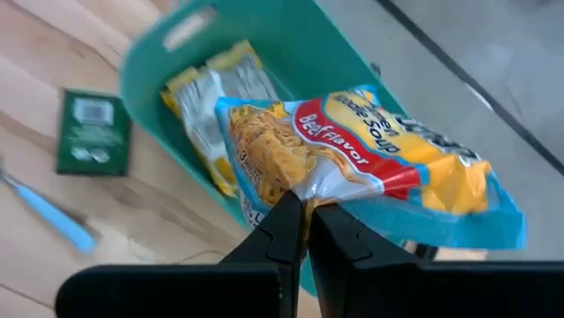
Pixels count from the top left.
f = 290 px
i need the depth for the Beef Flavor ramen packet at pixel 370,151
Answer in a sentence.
From the lens, the Beef Flavor ramen packet at pixel 370,151 is about 11.2 centimetres away.

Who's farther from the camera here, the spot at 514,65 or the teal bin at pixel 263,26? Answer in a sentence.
Between the teal bin at pixel 263,26 and the spot at 514,65, the one that lies farther from the camera is the spot at 514,65.

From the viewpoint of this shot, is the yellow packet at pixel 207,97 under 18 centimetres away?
No.

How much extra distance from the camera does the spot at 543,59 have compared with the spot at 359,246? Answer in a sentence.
The depth of the spot at 543,59 minus the depth of the spot at 359,246 comes out to 188.2 centimetres.

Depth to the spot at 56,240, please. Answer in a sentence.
The camera sees the spot at 56,240 at a depth of 27.9 centimetres.

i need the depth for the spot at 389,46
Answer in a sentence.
From where the picture was taken, the spot at 389,46 is about 154.1 centimetres away.

